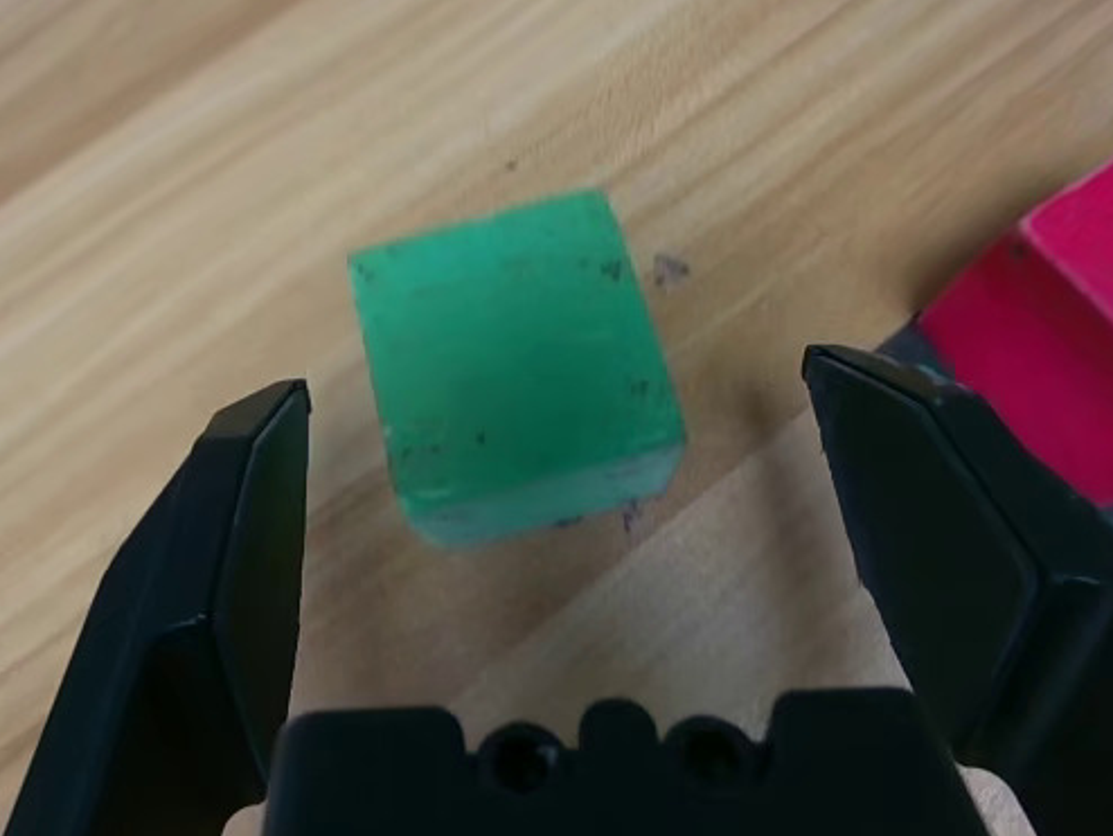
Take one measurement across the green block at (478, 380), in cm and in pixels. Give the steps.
Real size ≈ 3.8 cm
Endpoints: (380, 406), (655, 334)
Size in pixels = √((655 − 380)² + (406 − 334)²) = 284 px
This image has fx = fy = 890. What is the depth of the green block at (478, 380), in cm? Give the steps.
Distance = focal length × real size ÷ size in pixels = 890 × 3.8 ÷ 284 = 11.9 cm
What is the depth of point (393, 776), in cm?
5.9
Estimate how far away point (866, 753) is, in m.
0.058
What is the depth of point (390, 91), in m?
0.186
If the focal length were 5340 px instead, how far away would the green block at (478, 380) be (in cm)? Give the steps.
Distance = focal length × real size ÷ size in pixels = 5340 × 3.8 ÷ 284 = 71.5 cm
